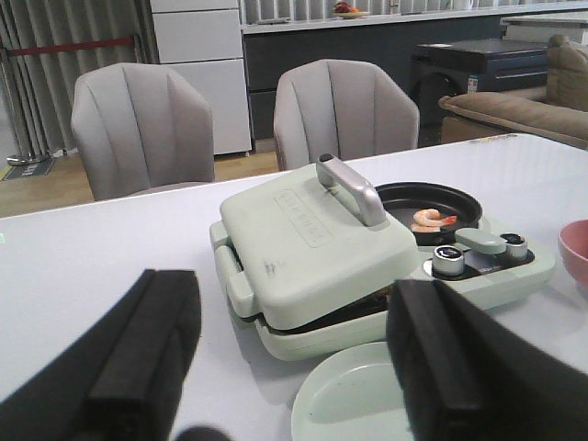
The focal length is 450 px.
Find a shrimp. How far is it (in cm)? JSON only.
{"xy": [427, 218], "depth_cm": 59.5}
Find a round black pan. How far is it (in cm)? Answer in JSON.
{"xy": [402, 197], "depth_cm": 68.3}
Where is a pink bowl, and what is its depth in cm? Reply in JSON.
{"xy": [574, 233], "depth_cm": 56.3}
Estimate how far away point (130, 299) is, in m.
0.10
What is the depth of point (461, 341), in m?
0.09
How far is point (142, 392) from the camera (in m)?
0.07
